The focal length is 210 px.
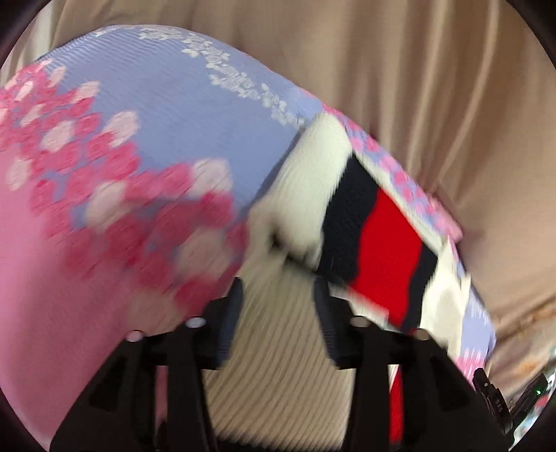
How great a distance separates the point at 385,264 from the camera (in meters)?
0.188

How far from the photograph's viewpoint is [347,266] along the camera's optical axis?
0.169 metres

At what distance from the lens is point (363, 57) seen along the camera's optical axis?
21.5cm

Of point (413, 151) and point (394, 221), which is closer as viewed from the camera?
point (394, 221)

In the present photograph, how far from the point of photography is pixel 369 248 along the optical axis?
0.183m

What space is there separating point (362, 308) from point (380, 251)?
0.188ft

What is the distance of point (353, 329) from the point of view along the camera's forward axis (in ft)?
0.239

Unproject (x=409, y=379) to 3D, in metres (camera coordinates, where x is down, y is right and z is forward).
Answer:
(0.054, 0.047, 0.051)

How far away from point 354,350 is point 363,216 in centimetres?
14.4

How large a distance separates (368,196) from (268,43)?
26.3 centimetres

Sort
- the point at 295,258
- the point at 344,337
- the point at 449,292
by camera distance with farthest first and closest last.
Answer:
the point at 449,292, the point at 295,258, the point at 344,337

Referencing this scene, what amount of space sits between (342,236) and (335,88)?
252mm

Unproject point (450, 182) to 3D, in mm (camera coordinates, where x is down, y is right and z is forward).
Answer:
(-88, 333, 308)

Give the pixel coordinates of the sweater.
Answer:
[278, 365]

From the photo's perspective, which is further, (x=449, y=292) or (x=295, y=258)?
(x=449, y=292)

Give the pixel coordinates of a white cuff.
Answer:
[313, 195]

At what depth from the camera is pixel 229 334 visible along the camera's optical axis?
0.078 meters

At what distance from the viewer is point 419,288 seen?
207mm

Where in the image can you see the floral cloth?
(167, 139)

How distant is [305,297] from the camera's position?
15.4 centimetres
